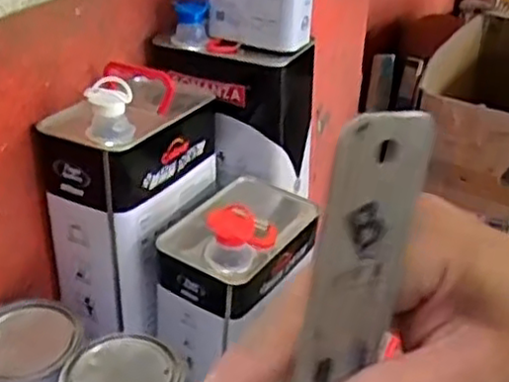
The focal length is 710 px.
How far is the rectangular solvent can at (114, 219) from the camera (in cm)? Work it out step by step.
Edges: (144, 67), (144, 335)
Actual span ≈ 28.4 cm
Span in pixels = 335 − 67 = 268 px
Depth = focal length × actual span ÷ span in pixels = 710 × 28.4 ÷ 268 = 75.2 cm
